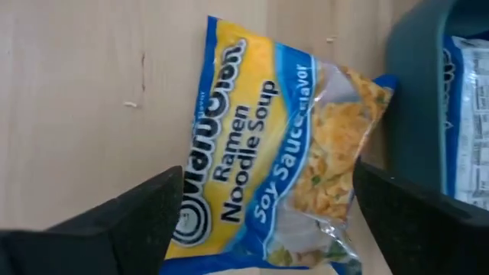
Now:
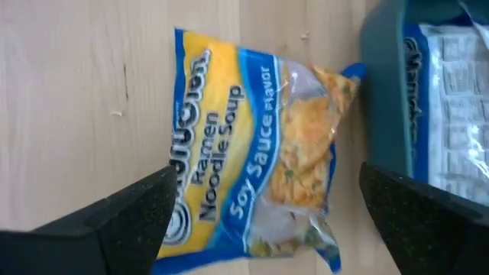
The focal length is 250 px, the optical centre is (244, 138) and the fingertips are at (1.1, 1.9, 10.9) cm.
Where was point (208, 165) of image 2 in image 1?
[234, 160]
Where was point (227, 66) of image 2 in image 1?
[262, 60]
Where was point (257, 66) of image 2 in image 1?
[294, 63]
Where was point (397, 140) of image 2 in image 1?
[430, 154]
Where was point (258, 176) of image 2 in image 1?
[283, 179]
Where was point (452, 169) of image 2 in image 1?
[480, 186]
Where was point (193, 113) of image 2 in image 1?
[223, 103]
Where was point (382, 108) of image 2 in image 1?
[410, 118]
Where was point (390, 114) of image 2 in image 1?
[420, 126]
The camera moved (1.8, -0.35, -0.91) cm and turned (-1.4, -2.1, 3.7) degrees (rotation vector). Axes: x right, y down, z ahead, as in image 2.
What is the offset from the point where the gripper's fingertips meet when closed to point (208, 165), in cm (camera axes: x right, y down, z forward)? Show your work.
Match in image 1: (234, 160)
Lens distortion: small
Corrected for the turn = (234, 160) rotated by (1.4, 2.1, -3.7) degrees = (244, 154)
Parallax in x = 244 - 208 = 36 px
Pixels from centre = 244 - 244 = 0 px
Depth = (focal length * move right - pixels from centre * move ahead) / parallax = (250 * 1.8 - 0 * (-0.91)) / 36 = (450 - 0) / 36 = 450 / 36 = 12.5 cm
Right of the camera = (x - centre x) * depth / focal length = (208 - 244) * 12.5 / 250 = -1.8 cm
Down from the camera = (y - centre y) * depth / focal length = (165 - 138) * 12.5 / 250 = 1.4 cm
Offset = (right, down, depth) - fingertips = (-1.8, 1.4, 12.5) - (1.1, 1.9, 10.9) = (-2.9, -0.5, 1.6) cm
Between the fingers? no
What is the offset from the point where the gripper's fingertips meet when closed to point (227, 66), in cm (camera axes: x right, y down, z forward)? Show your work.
Match in image 1: (262, 60)
Lens distortion: small
Corrected for the turn = (262, 60) rotated by (1.4, 2.1, -3.7) degrees = (266, 52)
Parallax in x = 266 - 227 = 39 px
Pixels from centre = 266 - 244 = 22 px
Depth = (focal length * move right - pixels from centre * move ahead) / parallax = (250 * 1.8 - 22 * (-0.91)) / 39 = (450 - (-20.02)) / 39 = 470.02 / 39 = 12.1 cm
Right of the camera = (x - centre x) * depth / focal length = (227 - 244) * 12.1 / 250 = -0.8 cm
Down from the camera = (y - centre y) * depth / focal length = (66 - 138) * 12.1 / 250 = -3.5 cm
Offset = (right, down, depth) - fingertips = (-0.8, -3.5, 12.1) - (1.1, 1.9, 10.9) = (-1.9, -5.4, 1.2) cm
Between the fingers? no
